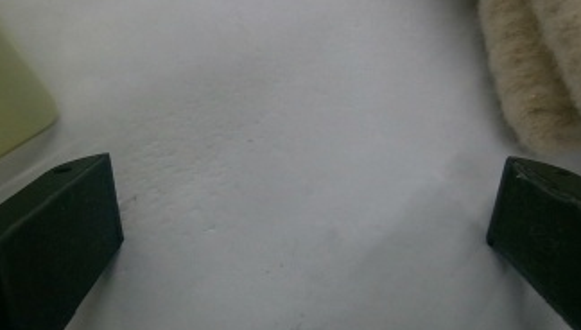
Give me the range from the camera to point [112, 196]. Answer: About 84 millimeters.
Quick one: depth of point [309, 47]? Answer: It's roughly 127 millimeters from the lens.
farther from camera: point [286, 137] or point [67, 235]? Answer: Point [286, 137] is the more distant one.
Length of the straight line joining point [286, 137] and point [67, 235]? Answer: Close to 62 millimeters.
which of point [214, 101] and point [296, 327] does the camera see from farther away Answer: Farther: point [214, 101]
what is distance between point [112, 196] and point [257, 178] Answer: About 37 millimeters, straight-line.
